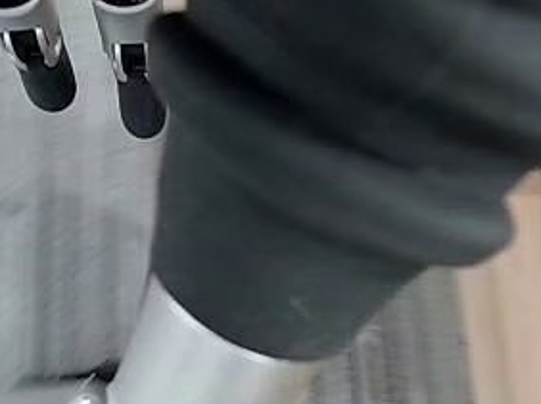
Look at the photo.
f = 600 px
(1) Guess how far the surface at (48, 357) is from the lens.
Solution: The camera sees the surface at (48, 357) at a depth of 20.4 inches.
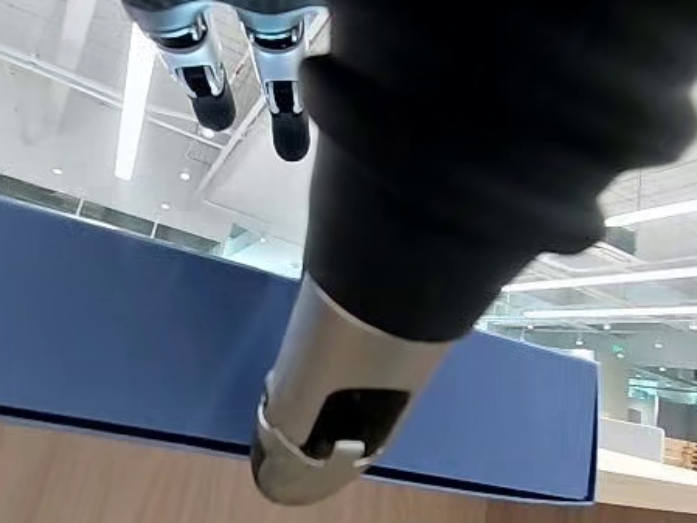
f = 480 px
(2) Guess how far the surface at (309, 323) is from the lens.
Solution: The camera sees the surface at (309, 323) at a depth of 2.8 inches.
